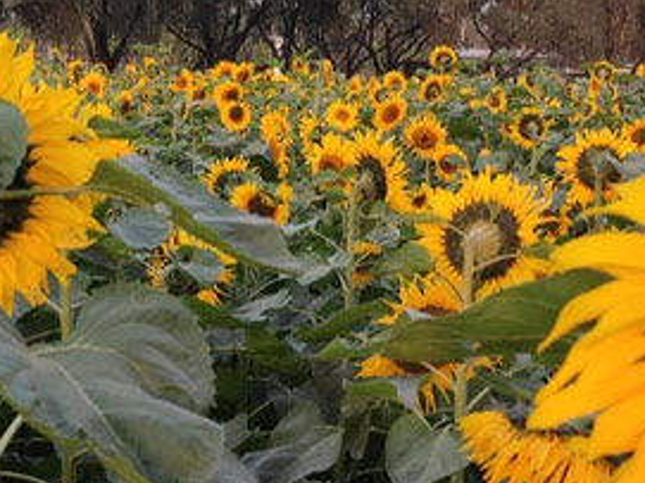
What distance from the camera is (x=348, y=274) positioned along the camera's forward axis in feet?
6.72

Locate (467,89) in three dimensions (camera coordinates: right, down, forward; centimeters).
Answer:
(105, -111, 794)

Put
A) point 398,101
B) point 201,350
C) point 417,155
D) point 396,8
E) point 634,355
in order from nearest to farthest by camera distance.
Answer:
1. point 634,355
2. point 201,350
3. point 417,155
4. point 398,101
5. point 396,8

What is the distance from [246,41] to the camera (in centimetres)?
3383

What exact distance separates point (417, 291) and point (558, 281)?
101cm

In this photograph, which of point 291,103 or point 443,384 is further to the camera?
point 291,103

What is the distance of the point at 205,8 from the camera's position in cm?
2867

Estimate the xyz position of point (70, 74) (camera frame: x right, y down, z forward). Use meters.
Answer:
(-1.70, -1.13, 7.32)

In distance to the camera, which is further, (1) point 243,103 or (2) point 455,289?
(1) point 243,103

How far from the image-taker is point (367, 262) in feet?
6.83

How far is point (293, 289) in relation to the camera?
231 cm

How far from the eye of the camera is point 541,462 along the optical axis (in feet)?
3.40

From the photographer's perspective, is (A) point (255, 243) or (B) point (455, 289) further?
(B) point (455, 289)

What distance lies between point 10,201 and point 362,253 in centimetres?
147

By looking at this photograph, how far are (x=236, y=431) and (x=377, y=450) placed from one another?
0.36 meters

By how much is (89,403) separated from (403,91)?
7183mm

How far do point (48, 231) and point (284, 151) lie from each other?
3803 millimetres

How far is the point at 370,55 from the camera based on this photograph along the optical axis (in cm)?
3395

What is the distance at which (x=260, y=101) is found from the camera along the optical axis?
697 centimetres

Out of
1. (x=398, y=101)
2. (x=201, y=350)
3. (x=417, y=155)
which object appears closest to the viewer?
(x=201, y=350)

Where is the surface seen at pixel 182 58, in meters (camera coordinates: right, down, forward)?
(-4.12, -5.38, 31.81)

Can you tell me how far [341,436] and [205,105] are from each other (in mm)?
5286

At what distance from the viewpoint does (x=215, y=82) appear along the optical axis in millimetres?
7064
